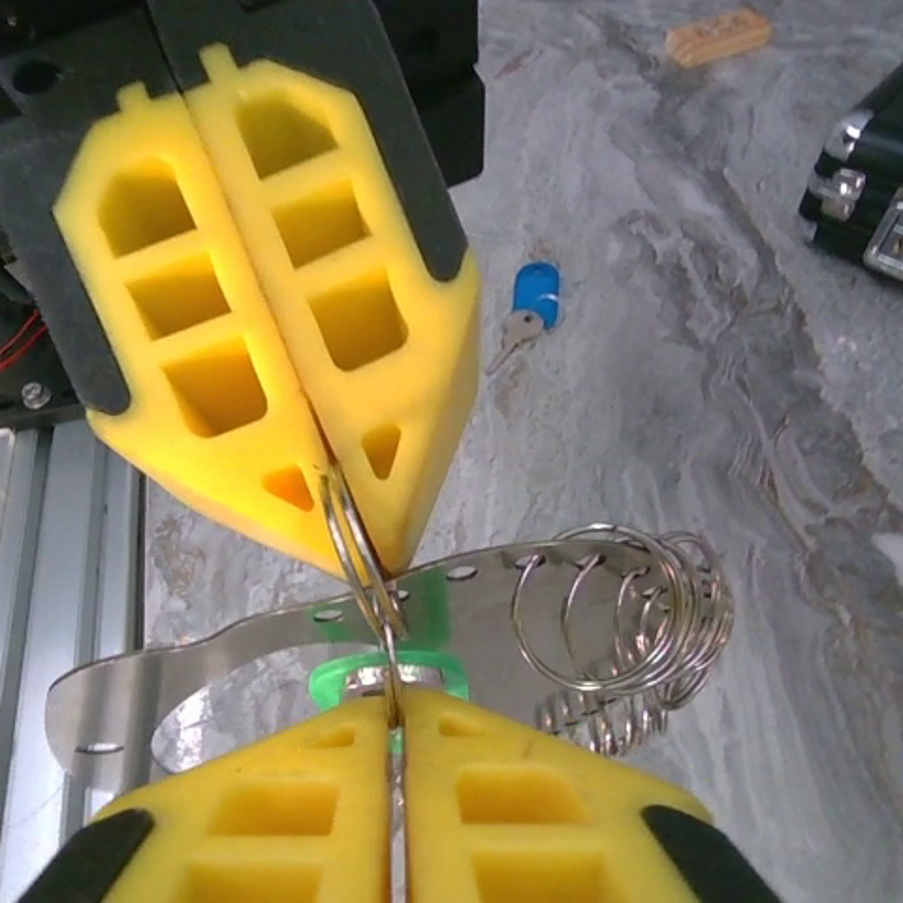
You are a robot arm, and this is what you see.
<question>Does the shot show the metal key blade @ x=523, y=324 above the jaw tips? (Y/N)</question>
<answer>Y.</answer>
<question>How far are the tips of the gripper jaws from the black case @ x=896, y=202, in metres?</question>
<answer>0.347 metres.</answer>
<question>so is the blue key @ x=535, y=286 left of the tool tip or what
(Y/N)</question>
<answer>N.</answer>
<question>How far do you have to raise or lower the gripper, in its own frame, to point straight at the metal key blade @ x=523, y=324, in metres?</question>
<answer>0.026 metres down.</answer>
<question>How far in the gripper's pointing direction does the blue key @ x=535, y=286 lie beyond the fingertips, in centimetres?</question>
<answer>30.2 centimetres.</answer>
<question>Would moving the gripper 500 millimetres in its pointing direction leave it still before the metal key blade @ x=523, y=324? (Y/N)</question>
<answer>N.</answer>
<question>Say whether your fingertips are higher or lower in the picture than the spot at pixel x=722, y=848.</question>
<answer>Higher.</answer>
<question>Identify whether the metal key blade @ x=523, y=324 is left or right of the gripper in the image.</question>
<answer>Right.</answer>
